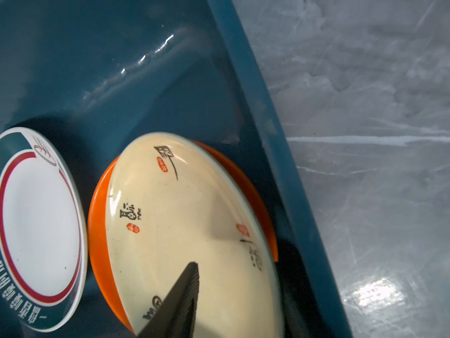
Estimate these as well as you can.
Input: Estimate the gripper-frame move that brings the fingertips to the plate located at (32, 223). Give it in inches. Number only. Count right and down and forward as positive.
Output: (-8.2, 2.1, 3.6)
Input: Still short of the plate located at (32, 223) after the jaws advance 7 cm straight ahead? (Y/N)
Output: Y
